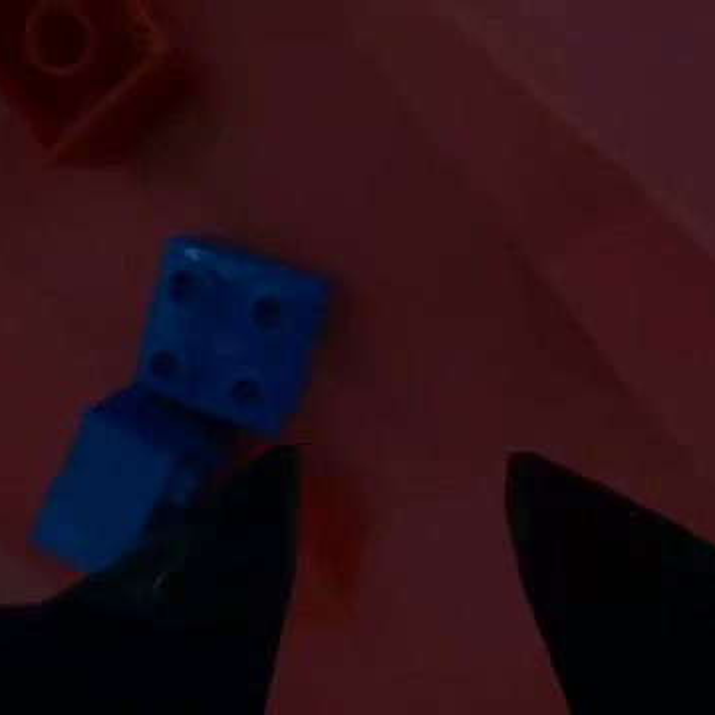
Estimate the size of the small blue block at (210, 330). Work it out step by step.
True span ≈ 3.2 cm
Endpoints: (149, 313), (308, 358)
Apparent span = √((308 - 149)² + (358 - 313)²) = 165 px
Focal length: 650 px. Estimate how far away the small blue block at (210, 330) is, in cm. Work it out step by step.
Distance = focal length · true span / apparent span = 650 · 3.2 / 165 = 12.6 cm
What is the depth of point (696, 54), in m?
0.12
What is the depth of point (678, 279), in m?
0.13
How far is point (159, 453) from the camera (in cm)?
12.3
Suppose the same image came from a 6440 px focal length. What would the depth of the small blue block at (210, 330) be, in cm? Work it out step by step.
Distance = focal length · true span / apparent span = 6440 · 3.2 / 165 = 124.9 cm
